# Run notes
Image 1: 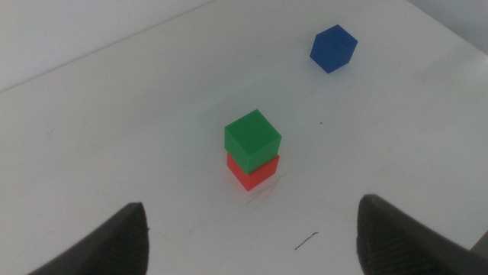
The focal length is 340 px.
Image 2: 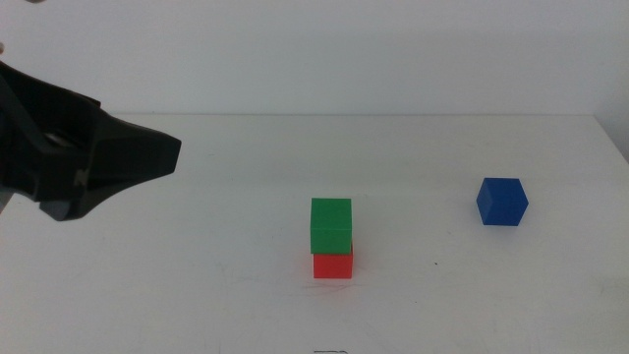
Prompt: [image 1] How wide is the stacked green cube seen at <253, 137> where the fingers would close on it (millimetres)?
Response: 65

